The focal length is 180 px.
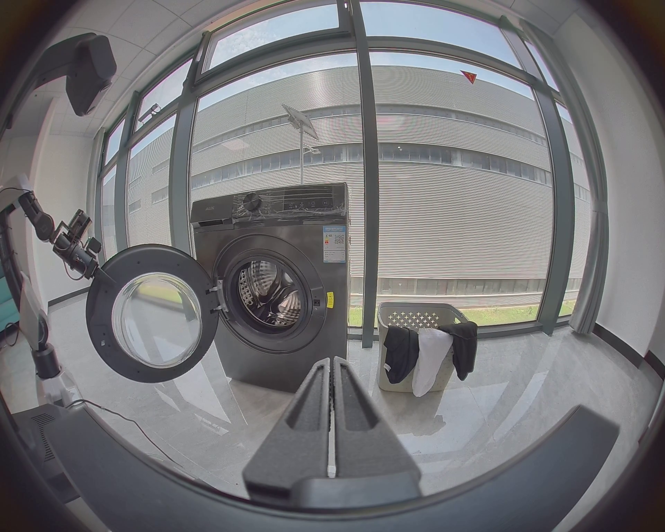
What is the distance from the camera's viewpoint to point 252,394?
0.666m

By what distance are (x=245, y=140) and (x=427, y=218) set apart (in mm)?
1320

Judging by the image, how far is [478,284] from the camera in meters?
0.978

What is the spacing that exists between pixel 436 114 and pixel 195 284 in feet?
4.885

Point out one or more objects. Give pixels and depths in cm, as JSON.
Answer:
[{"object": "basket", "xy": [422, 318], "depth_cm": 81.8}]

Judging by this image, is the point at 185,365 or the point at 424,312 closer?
the point at 185,365

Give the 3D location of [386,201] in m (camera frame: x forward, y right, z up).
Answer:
(0.959, 0.303, 0.367)

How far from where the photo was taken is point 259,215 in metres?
0.523

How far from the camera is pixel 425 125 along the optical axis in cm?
81.3

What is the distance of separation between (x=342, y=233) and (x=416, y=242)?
2.138 ft

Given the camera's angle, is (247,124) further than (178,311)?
Yes

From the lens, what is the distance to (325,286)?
0.556 meters

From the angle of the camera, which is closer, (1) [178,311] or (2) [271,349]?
(1) [178,311]

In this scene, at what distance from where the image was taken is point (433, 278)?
1.003 m

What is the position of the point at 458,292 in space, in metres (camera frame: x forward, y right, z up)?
(1.005, 0.805, -0.167)

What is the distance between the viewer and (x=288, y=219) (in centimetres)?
52.0

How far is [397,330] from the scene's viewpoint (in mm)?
598

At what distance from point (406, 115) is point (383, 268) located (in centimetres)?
93.6
